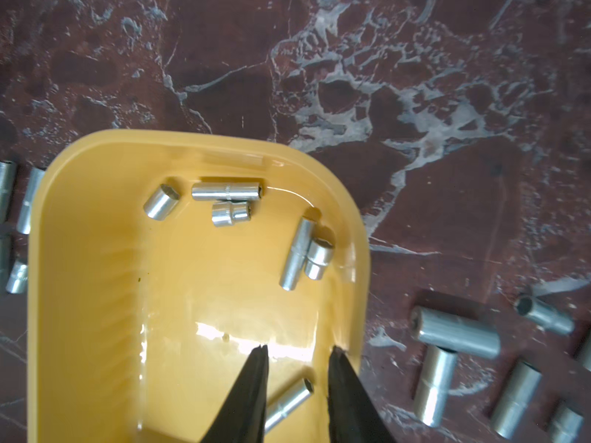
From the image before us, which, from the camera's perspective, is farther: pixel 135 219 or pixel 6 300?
pixel 6 300

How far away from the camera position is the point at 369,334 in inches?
6.96

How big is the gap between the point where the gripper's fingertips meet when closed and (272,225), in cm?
9.2

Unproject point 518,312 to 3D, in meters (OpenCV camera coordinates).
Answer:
(0.142, 0.054, 0.160)

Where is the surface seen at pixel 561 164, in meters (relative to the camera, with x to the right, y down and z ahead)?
(0.165, -0.033, 0.154)

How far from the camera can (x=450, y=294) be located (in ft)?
0.553

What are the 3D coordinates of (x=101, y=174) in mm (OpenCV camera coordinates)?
(-106, -24, 136)

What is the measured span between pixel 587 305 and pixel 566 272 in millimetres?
24

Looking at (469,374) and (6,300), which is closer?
(469,374)

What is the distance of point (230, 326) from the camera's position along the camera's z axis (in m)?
0.183

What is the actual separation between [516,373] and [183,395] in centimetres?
23.4

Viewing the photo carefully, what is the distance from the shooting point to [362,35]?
0.159 meters

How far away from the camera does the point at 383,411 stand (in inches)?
7.13

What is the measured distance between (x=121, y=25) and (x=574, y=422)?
0.390 metres

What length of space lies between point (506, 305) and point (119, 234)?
26.1 cm

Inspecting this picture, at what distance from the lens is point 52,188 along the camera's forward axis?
4.80 inches

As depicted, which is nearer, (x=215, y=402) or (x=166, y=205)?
(x=166, y=205)

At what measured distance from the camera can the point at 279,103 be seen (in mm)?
169

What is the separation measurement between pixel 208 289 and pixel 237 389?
11.9 cm

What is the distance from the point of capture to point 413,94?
0.159 meters

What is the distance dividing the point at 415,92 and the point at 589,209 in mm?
127

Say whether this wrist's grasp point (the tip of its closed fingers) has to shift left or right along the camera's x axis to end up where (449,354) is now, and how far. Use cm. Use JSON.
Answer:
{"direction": "right", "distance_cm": 9.5}

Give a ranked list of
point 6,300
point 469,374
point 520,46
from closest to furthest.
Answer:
point 520,46, point 469,374, point 6,300

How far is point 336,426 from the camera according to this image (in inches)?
2.88

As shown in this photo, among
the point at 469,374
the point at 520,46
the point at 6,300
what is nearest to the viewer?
the point at 520,46

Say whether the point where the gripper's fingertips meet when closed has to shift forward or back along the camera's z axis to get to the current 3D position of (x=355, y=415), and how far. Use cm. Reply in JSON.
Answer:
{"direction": "back", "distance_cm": 3.3}

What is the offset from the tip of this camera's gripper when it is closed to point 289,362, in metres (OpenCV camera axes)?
(-0.005, 0.045, 0.085)
